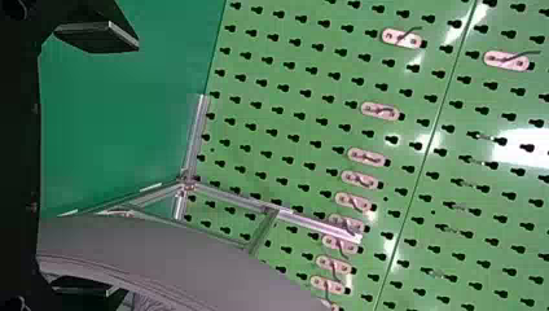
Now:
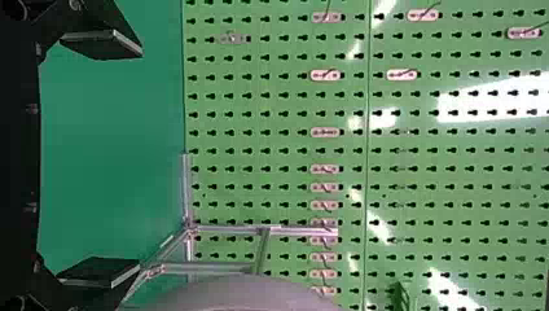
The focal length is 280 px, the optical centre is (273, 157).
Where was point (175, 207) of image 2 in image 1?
[175, 154]
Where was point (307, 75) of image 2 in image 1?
[378, 34]
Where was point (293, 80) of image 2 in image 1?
[358, 36]
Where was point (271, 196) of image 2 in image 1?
[291, 172]
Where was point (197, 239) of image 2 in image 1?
[191, 198]
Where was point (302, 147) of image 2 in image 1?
[346, 123]
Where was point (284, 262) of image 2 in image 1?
[284, 256]
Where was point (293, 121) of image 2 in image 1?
[344, 87]
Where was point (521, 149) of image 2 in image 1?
out of view
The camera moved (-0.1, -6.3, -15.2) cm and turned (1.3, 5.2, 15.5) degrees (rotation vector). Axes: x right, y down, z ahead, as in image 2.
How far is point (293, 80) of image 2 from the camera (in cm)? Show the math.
In image 1: (358, 36)
Lens distortion: small
Without the rotation = (358, 36) rotated by (-1.3, -5.2, -15.5) degrees = (297, 31)
Parallax in y = 31 - 80 = -49 px
Pixels from centre = 31 - 157 = -126 px
Depth = (focal length · move down - pixels from centre · move ahead) / parallax = (280 · (-6.3) - (-126) · (-15.2)) / (-49) = (-1764 - 1915.2) / (-49) = -3679.2 / (-49) = 75.1 cm
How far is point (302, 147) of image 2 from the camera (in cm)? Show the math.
In image 1: (346, 123)
Lens distortion: small
Without the rotation = (346, 123) rotated by (-1.3, -5.2, -15.5) degrees = (309, 115)
Parallax in y = 115 - 147 = -32 px
Pixels from centre = 115 - 157 = -42 px
Depth = (focal length · move down - pixels from centre · move ahead) / parallax = (280 · (-6.3) - (-42) · (-15.2)) / (-32) = (-1764 - 638.4) / (-32) = -2402.4 / (-32) = 75.1 cm
